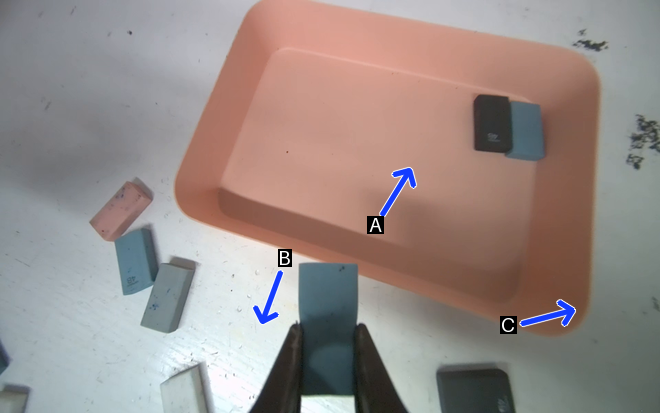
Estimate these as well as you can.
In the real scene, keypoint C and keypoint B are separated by 203 millimeters, point to point.
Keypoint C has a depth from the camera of 139 millimeters.
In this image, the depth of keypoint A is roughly 195 millimeters.
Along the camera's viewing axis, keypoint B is 179 millimeters out.
